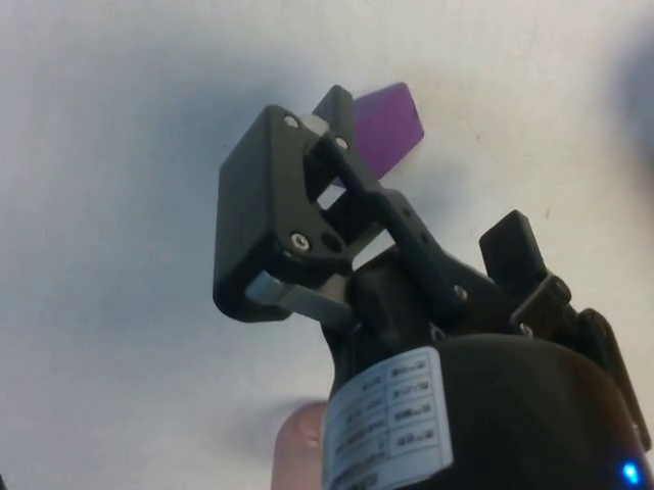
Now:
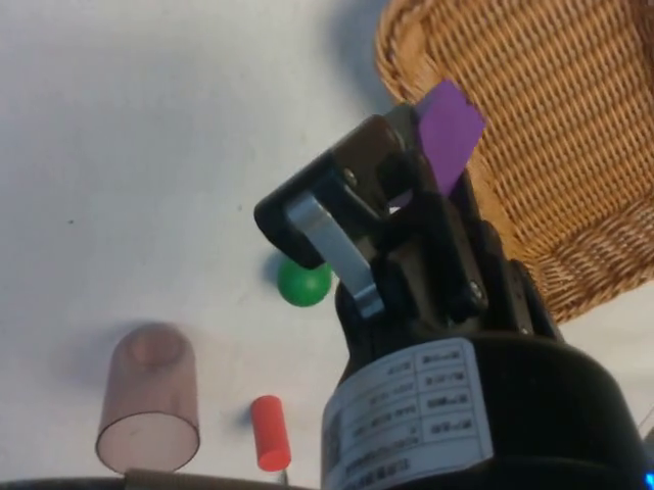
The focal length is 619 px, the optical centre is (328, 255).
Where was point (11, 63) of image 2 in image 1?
[175, 114]
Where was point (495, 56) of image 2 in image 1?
out of view
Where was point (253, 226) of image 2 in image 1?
hidden
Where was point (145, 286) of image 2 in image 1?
[318, 360]
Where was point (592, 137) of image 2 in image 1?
out of view
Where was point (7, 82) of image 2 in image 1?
[170, 136]
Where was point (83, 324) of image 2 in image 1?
[244, 393]
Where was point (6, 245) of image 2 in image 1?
[163, 313]
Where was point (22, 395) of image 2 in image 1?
[175, 452]
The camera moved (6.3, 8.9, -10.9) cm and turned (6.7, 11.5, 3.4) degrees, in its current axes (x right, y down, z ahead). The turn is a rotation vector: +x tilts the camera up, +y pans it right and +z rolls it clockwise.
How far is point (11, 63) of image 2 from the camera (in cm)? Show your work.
Same point in image 1: (175, 114)
Lens distortion: small
Corrected for the turn = (175, 114) rotated by (-6.7, -11.5, -3.4) degrees = (32, 195)
Disparity in y = 195 - 63 = 132 px
Pixels from centre = 195 - 255 = -60 px
Depth = (focal length * move down - pixels from centre * move ahead) / disparity = (619 * 8.9 - (-60) * (-10.9)) / 132 = (5509.1 - 654) / 132 = 4855.1 / 132 = 36.8 cm
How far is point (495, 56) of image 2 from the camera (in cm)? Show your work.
Same point in image 1: out of view, so can't triangulate
Depth ~ 41.5 cm
